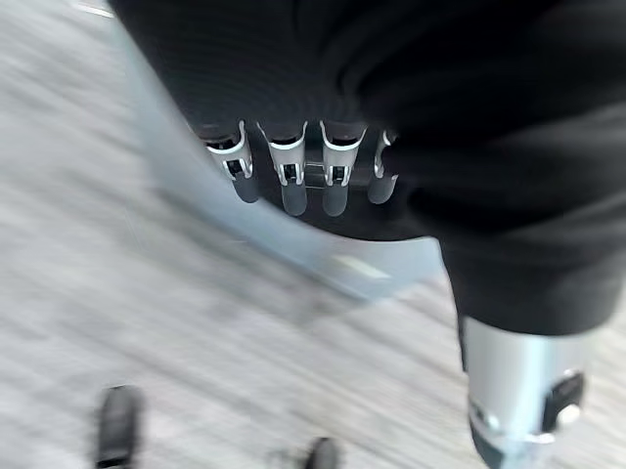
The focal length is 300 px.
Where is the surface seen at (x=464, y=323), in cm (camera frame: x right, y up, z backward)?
(5.0, -2.5, -10.6)

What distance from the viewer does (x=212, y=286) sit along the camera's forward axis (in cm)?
64.7

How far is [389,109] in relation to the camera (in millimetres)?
61

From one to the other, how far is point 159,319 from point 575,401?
606mm

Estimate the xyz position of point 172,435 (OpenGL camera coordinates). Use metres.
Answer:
(-0.253, -0.317, -0.531)

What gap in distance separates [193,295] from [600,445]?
43.58 inches

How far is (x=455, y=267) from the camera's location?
8.1cm

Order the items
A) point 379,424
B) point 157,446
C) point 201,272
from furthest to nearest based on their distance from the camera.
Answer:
point 379,424 → point 201,272 → point 157,446

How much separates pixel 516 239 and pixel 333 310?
0.699 metres

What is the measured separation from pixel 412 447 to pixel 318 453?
0.274 meters

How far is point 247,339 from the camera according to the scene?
659mm

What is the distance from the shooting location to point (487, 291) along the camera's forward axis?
8.1cm

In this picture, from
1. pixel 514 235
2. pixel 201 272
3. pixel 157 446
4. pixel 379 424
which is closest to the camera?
pixel 514 235

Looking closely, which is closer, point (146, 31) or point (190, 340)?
point (146, 31)

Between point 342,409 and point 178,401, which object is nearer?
point 178,401

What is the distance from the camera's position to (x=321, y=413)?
0.693 metres

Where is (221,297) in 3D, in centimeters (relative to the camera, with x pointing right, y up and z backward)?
(-21.0, -9.9, -65.8)

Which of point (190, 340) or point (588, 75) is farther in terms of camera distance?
point (190, 340)

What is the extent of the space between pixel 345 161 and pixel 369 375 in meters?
0.731

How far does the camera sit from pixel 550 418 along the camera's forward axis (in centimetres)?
14.5

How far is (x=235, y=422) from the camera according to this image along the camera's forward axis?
0.593m

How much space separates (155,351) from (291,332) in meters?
0.283

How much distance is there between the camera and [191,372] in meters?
0.577
